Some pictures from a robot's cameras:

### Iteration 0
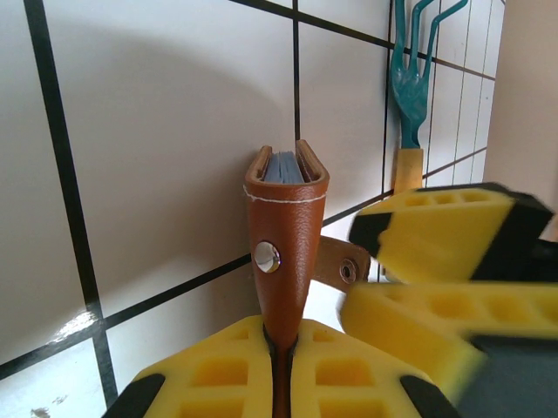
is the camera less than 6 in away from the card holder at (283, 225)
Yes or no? Yes.

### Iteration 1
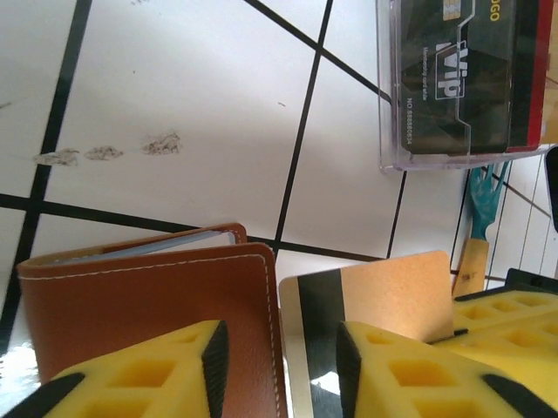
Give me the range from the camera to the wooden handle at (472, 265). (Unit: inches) Around 11.7 in.
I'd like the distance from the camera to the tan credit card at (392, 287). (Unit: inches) Around 4.1 in.
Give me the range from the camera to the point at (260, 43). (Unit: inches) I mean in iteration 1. Around 5.9 in.
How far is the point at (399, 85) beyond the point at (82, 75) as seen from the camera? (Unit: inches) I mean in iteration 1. Around 3.8 in.

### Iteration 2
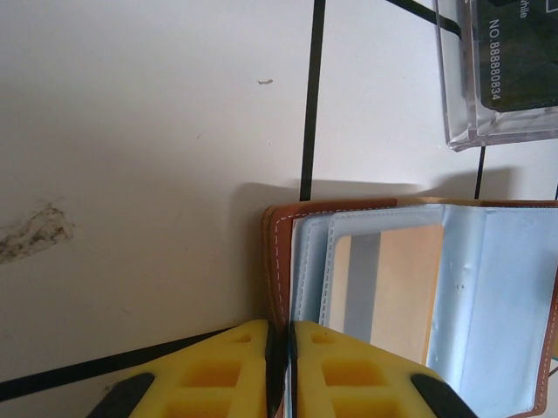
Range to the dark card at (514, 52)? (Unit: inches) Around 4.7 in.
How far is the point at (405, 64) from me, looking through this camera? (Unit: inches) Around 4.5 in.

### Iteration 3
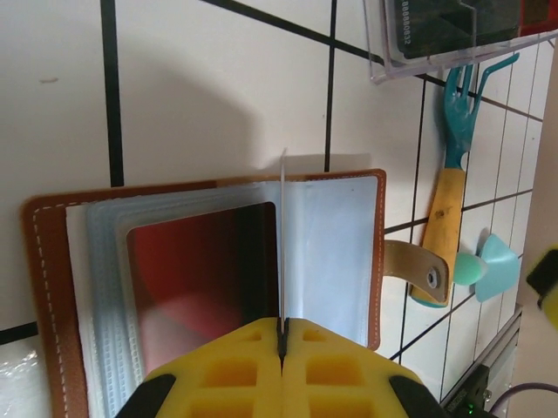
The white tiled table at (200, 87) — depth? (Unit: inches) Around 4.7 in.

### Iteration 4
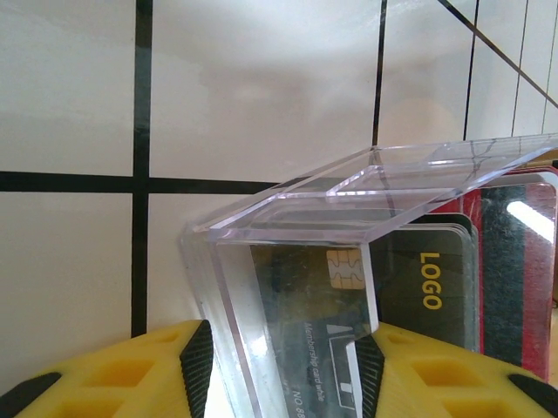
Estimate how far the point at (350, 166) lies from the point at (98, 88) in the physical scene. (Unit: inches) Around 3.5 in.
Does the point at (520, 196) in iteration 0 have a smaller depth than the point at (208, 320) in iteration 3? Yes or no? No.
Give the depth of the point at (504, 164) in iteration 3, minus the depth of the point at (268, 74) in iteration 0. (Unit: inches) 9.8 in.
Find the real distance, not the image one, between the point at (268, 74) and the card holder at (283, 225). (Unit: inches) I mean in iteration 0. Around 3.7 in.
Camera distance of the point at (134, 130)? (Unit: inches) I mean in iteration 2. Around 2.8 in.
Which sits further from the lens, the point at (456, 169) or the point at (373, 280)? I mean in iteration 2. The point at (456, 169).
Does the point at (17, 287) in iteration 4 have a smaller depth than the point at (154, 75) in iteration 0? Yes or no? Yes.
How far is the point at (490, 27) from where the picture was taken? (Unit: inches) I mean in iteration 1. Around 7.1 in.
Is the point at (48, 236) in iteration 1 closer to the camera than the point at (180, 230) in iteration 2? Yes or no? No.
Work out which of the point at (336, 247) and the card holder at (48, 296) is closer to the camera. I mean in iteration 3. The card holder at (48, 296).
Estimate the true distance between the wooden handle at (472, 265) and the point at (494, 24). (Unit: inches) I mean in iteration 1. Around 7.6 in.
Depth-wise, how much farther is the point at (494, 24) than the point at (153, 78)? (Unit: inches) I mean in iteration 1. Around 2.2 in.
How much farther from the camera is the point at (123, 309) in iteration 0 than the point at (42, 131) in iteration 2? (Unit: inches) 1.7 in.
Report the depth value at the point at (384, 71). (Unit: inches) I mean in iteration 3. Around 7.6 in.
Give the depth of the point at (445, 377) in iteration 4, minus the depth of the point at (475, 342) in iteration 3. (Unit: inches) -13.3 in.
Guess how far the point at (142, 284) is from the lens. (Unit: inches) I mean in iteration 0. Around 4.3 in.
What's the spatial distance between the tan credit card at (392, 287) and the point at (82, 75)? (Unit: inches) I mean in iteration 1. Around 4.6 in.
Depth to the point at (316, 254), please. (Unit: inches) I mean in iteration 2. Around 3.6 in.
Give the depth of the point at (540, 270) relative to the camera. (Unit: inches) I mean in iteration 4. Around 3.7 in.
